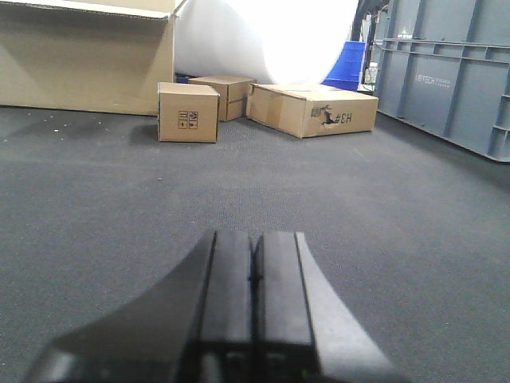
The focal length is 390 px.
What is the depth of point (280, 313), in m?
0.080
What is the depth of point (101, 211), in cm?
46.4
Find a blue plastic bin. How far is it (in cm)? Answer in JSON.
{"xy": [344, 75], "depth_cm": 148.3}
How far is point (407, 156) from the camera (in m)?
0.799
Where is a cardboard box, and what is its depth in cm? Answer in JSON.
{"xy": [301, 111], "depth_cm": 86.6}
